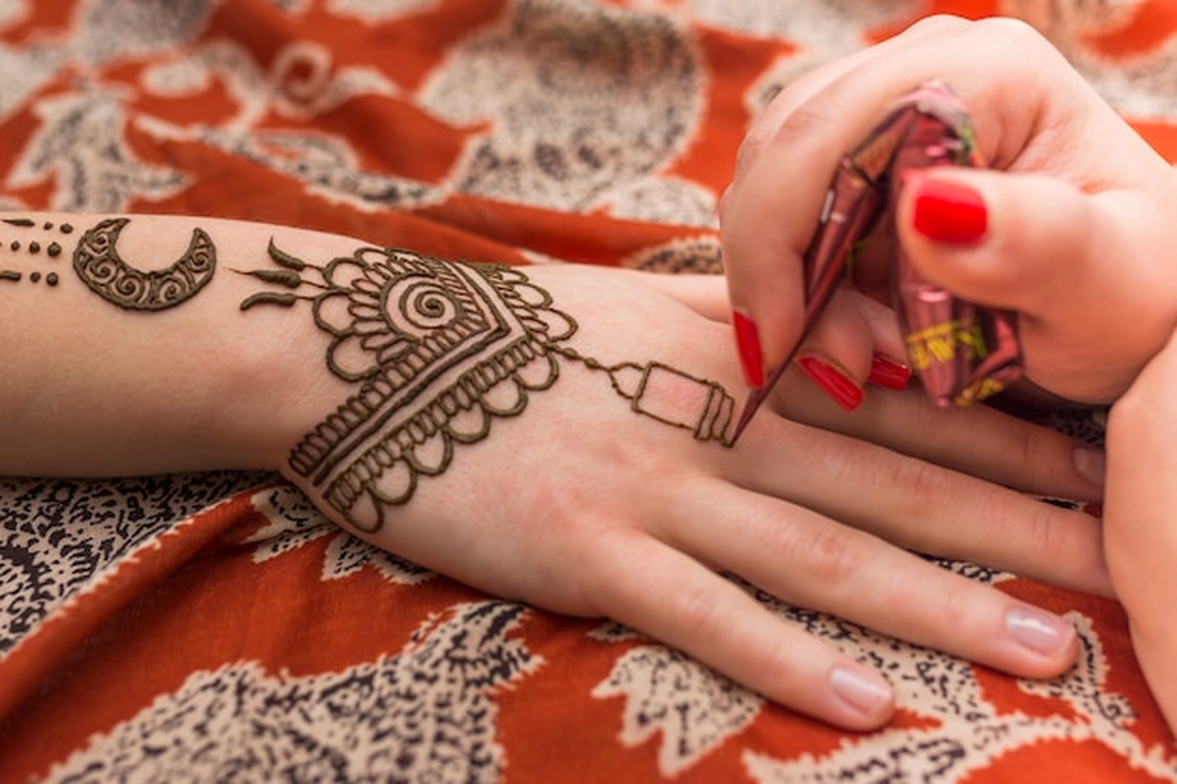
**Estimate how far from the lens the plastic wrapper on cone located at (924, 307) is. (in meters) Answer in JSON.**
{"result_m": 0.320}

